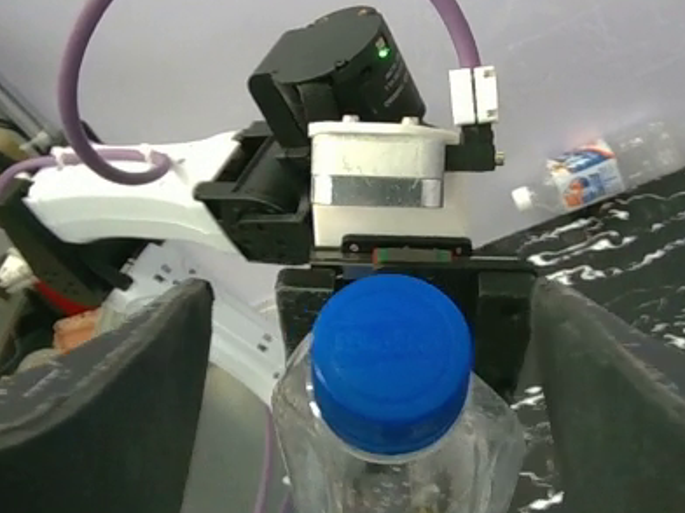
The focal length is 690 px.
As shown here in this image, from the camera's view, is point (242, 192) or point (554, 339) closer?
point (554, 339)

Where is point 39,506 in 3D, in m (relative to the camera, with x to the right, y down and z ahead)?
(-0.032, 0.027, 0.077)

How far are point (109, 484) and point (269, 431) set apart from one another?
2.522 ft

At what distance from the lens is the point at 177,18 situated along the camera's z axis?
2.392 feet

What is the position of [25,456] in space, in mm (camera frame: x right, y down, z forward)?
(-32, 20, 73)

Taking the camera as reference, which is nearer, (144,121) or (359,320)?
(359,320)

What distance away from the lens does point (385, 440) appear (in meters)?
0.124

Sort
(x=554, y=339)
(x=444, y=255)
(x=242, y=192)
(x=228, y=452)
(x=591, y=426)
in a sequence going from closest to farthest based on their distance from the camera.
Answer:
(x=591, y=426)
(x=554, y=339)
(x=444, y=255)
(x=242, y=192)
(x=228, y=452)

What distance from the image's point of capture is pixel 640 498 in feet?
0.291

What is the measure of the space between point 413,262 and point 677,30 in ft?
2.032

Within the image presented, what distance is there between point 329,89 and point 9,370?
109.83 inches

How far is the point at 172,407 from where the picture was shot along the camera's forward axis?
0.122 m

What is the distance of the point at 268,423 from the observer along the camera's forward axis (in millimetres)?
851

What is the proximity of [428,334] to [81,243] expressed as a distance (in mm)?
449

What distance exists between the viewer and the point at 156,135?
83.2 cm

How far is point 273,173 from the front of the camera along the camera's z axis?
362 millimetres

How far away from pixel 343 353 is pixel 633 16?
70.9 cm

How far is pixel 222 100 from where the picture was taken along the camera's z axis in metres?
0.795

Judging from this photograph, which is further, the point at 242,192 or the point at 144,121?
the point at 144,121

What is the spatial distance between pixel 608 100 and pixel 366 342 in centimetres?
73.8

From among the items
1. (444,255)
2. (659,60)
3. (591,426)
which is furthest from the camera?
(659,60)

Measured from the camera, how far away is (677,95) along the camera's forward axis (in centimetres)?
75.8

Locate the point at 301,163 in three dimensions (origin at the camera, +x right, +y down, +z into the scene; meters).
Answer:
(-0.019, -0.045, 0.330)
